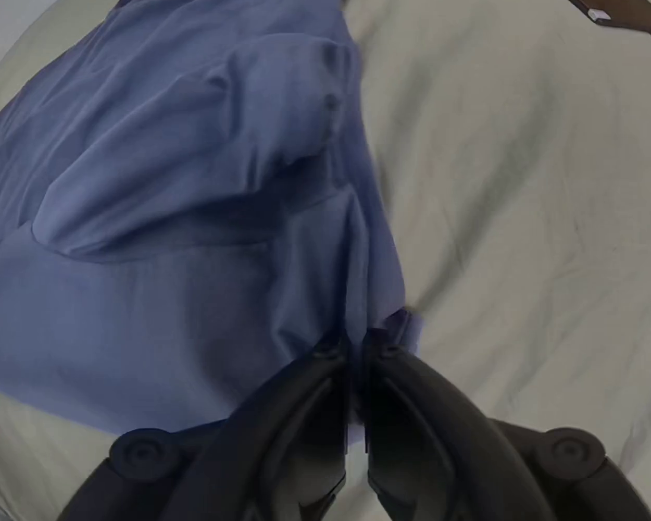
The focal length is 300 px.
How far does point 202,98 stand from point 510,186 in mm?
151

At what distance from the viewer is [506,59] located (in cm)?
12.4

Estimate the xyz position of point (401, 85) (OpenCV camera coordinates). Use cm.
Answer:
(3.8, -8.9, 12.9)

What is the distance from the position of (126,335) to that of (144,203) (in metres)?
0.06

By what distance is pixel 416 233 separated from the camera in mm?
116

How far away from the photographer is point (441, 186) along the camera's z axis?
0.386 ft

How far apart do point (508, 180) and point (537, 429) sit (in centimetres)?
11.4

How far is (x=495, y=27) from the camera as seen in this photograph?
0.13 meters

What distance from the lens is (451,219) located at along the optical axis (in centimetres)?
11.5

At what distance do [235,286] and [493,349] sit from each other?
0.11 metres

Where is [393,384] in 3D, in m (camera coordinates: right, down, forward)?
(0.018, 0.035, 0.076)

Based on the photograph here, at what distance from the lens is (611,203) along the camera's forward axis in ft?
0.33

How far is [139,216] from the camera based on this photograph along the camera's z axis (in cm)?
12.3

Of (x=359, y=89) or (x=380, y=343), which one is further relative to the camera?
(x=359, y=89)

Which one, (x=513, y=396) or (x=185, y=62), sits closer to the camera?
(x=513, y=396)

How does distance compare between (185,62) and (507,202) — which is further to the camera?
(185,62)

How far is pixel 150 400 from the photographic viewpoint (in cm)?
11.8

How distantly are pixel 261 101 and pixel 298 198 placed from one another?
47 millimetres

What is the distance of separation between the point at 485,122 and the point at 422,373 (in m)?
0.12

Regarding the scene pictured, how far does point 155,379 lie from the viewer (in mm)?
116

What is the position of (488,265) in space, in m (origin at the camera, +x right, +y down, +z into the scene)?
(0.066, 0.004, 0.109)
